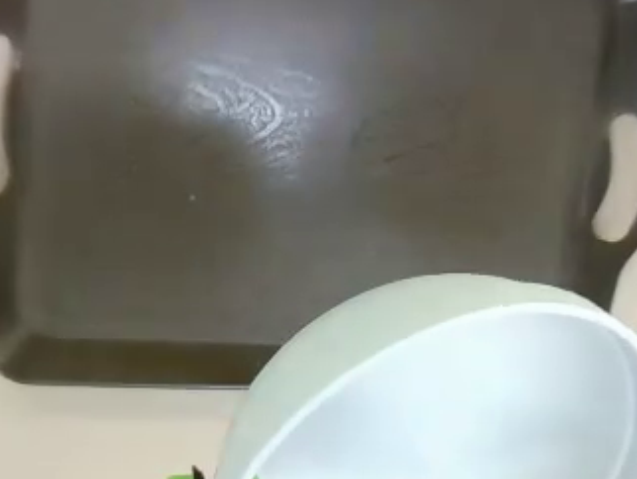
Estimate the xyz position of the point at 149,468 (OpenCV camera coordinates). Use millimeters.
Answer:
(-106, 142, 425)

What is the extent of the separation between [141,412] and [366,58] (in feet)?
0.810

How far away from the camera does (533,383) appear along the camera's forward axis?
0.169m

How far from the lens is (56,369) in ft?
1.239

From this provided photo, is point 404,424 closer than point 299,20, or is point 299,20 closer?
point 404,424

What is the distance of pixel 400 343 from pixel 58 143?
0.962 ft

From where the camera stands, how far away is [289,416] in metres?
0.122

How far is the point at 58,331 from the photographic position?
386mm

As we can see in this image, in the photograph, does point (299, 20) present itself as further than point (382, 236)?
No

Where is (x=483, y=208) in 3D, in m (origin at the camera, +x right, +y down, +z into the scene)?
(0.102, -0.020, 0.439)

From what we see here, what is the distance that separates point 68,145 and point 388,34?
18.7cm

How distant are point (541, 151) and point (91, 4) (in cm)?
28.0

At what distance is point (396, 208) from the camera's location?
16.67 inches

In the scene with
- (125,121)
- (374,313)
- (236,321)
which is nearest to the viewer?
(374,313)

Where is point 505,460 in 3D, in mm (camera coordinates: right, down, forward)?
(51, 58, 181)

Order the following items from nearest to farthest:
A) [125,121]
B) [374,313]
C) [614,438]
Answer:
[374,313]
[614,438]
[125,121]

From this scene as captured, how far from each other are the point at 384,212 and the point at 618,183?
6.89 inches

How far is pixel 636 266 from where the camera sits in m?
0.488

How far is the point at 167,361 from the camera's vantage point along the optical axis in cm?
39.9

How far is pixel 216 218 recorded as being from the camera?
15.60 inches

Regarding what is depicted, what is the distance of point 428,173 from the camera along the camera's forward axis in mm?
423

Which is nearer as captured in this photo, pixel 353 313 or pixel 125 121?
pixel 353 313

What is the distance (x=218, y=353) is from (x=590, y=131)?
10.87 inches
